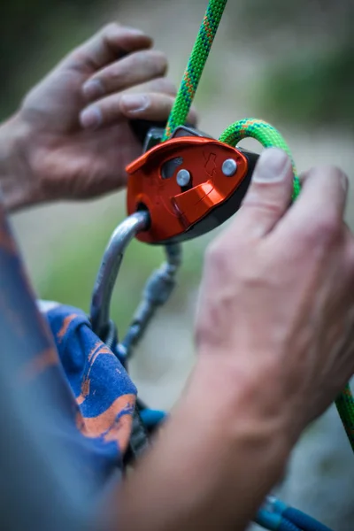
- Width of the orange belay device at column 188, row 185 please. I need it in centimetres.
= 6.3
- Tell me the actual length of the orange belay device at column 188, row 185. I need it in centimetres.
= 8.9
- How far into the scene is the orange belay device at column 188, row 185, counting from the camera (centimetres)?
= 50.4
